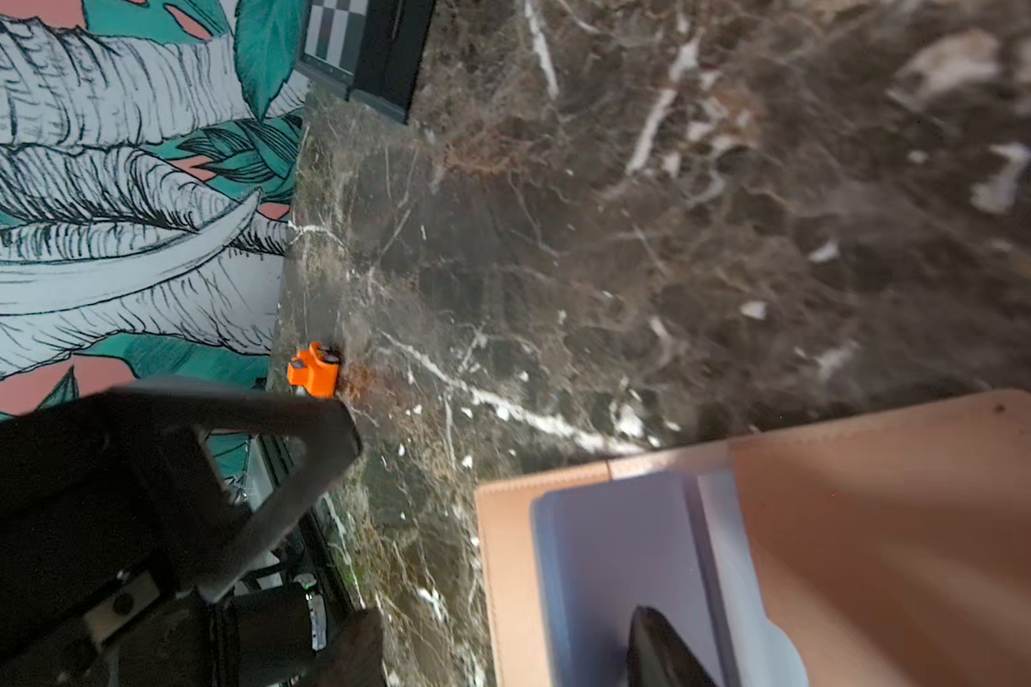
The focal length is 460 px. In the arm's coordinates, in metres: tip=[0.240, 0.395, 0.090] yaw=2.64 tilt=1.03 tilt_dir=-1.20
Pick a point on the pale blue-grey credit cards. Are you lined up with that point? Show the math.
Pale blue-grey credit cards: at (618, 547)
Spot straight below the gripper: (689, 565)
Offset right in the picture ≈ 0.014 m (as if seen from straight overhead; perspective puts the point's pixel left of the landing spot)
Offset up in the picture ≈ 0.014 m
Picture right, in the arm's axes = (cos(yaw), sin(yaw)) = (cos(2.64), sin(2.64)) = (-0.877, 0.481)
Picture up, in the arm's axes = (-sin(yaw), cos(yaw)) = (-0.481, -0.877)
Move = offset right * picture right + offset up * picture up = 0.014 * (-0.877, 0.481) + 0.014 * (-0.481, -0.877) = (-0.019, -0.006) m
Goal = tip + move = (0.240, 0.395) + (-0.019, -0.006) = (0.221, 0.389) m
Length of the move = sqrt((-0.019)^2 + (-0.006)^2) = 0.01992 m
Lined up (within 0.02 m)? 0.01992 < 0.02, so yes
